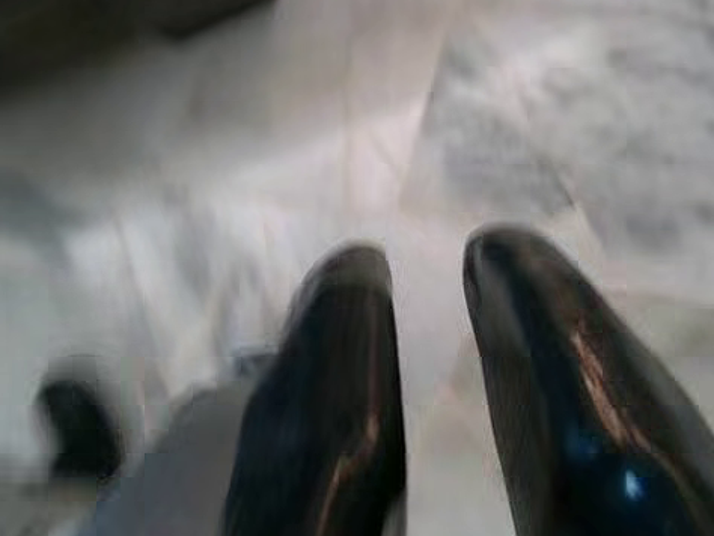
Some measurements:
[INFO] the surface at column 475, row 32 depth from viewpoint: 65.7cm
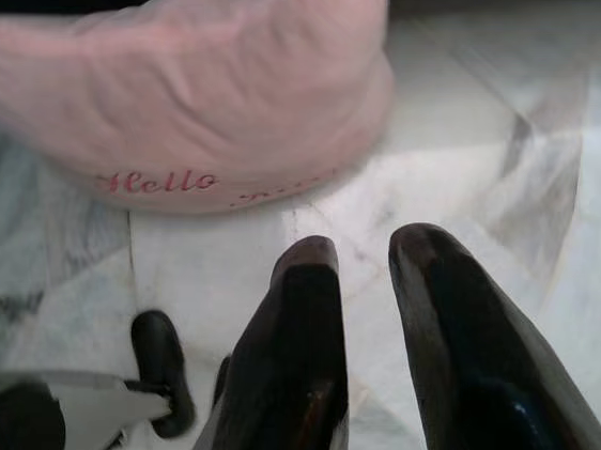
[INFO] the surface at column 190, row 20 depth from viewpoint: 37.1cm
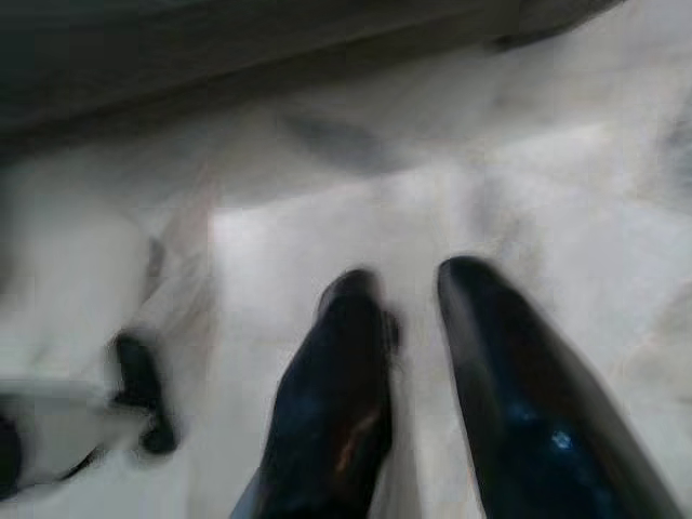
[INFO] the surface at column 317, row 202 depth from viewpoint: 59.9cm
